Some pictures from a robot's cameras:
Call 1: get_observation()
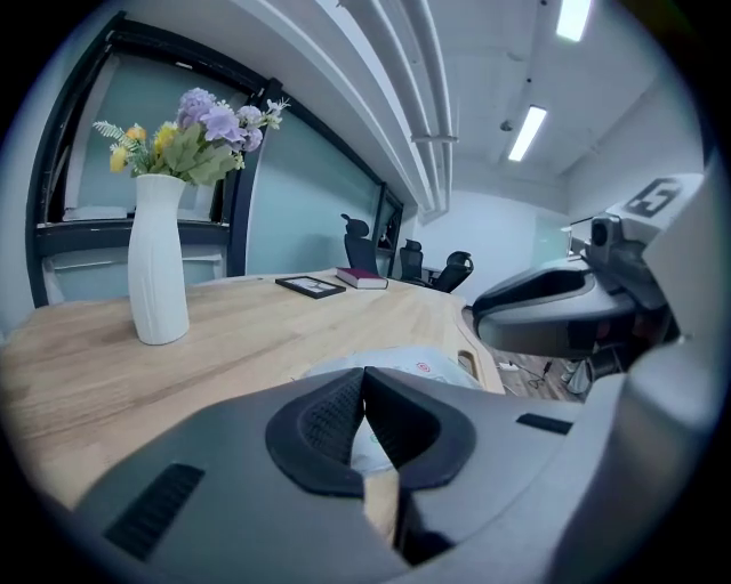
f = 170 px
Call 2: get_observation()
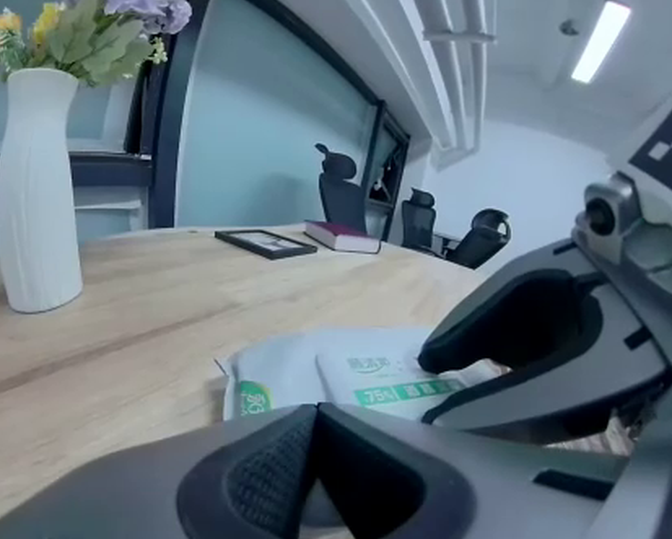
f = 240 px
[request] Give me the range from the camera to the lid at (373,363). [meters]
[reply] 0.14 m
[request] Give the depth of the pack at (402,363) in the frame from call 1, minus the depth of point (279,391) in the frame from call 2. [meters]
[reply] 0.06 m
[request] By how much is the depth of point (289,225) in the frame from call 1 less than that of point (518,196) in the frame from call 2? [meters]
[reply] 1.96 m
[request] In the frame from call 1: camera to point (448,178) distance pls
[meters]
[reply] 1.98 m
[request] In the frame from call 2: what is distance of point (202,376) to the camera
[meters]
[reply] 0.15 m
